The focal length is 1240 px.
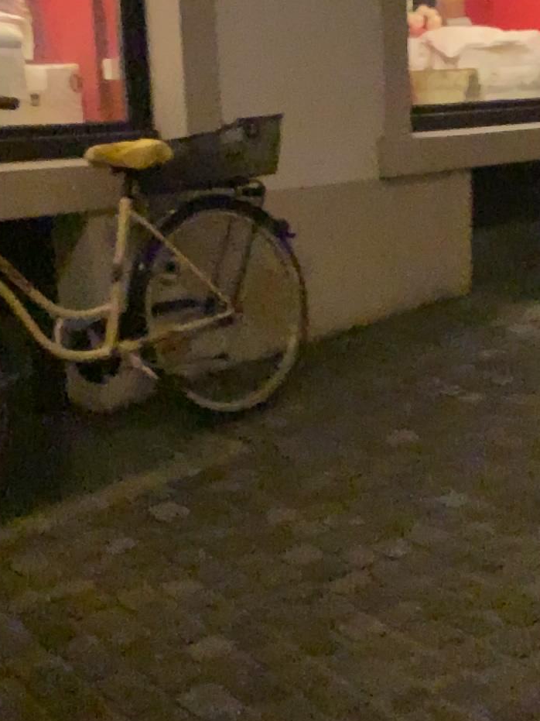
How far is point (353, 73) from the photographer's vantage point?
4.77 metres

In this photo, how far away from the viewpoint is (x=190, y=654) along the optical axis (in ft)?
8.55

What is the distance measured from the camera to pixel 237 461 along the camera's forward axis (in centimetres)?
361

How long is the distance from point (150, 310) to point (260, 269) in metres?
0.57

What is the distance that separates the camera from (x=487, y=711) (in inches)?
91.5

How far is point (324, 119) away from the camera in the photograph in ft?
15.4

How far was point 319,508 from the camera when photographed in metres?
3.26

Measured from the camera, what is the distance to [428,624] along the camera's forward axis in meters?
2.65

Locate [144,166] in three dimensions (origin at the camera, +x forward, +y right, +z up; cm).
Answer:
(397, -39, 61)

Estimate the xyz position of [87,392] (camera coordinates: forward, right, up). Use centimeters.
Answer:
(404, -59, -10)

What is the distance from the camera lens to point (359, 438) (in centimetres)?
372

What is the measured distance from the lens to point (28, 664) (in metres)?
2.61

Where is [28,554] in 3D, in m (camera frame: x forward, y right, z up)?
(3.13, -0.60, -0.49)
